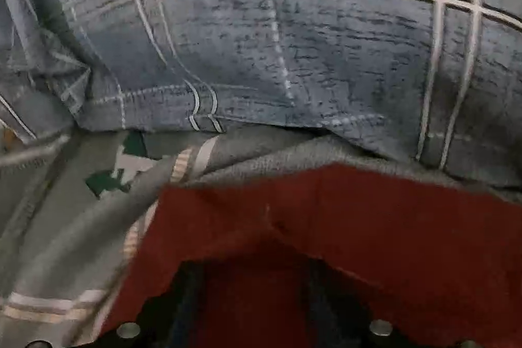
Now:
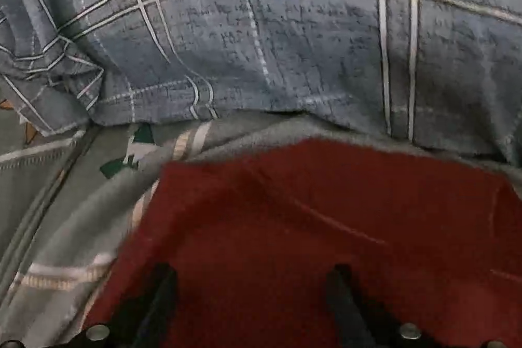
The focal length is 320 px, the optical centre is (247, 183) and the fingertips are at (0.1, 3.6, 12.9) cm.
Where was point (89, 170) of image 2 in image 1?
[74, 183]
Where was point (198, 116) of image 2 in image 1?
[198, 128]
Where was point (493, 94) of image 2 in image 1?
out of view
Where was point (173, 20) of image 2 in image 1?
[175, 16]
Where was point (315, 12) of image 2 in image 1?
[355, 18]
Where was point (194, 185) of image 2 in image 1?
[198, 212]
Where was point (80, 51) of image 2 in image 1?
[64, 46]
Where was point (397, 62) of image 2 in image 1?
[445, 85]
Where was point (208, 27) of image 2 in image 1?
[219, 27]
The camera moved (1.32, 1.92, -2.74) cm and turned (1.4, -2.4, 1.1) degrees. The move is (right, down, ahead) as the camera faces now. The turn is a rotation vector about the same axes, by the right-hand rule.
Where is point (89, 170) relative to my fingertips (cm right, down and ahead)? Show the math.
In image 1: (74, 183)
Lens distortion: noticeable, but triangulation still works here
Corrected for the turn = (74, 183) rotated by (-1.4, 2.4, -1.1) degrees = (91, 194)
Parallax in y = 194 − 170 = 24 px
Pixels from centre = 194 − 183 = 11 px
Depth = (focal length × move down − pixels from centre × move ahead) ÷ parallax = (320 × 1.92 − 11 × (-2.74)) ÷ 24 = (614.4 − (-30.14)) ÷ 24 = 644.54 ÷ 24 = 26.9 cm
Right of the camera ≈ -14.6 cm
Down from the camera ≈ -1.2 cm
Offset = (right, down, depth) − fingertips = (-14.6, -1.2, 26.9) − (0.1, 3.6, 12.9) = (-14.7, -4.8, 14.0) cm
Is that point where the fingertips would close? no
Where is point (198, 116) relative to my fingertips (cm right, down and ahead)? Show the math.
In image 1: (198, 128)
Lens distortion: small
Corrected for the turn = (198, 128) rotated by (-1.4, 2.4, -1.1) degrees = (211, 137)
Parallax in y = 137 − 116 = 21 px
Pixels from centre = 137 − 183 = -46 px
Depth = (focal length × move down − pixels from centre × move ahead) ÷ parallax = (320 × 1.92 − (-46) × (-2.74)) ÷ 21 = (614.4 − 126.04) ÷ 21 = 488.36 ÷ 21 = 23.3 cm
Right of the camera ≈ -3.7 cm
Down from the camera ≈ -5.0 cm
Offset = (right, down, depth) − fingertips = (-3.7, -5.0, 23.3) − (0.1, 3.6, 12.9) = (-3.8, -8.6, 10.4) cm
Is that point where the fingertips would close? no
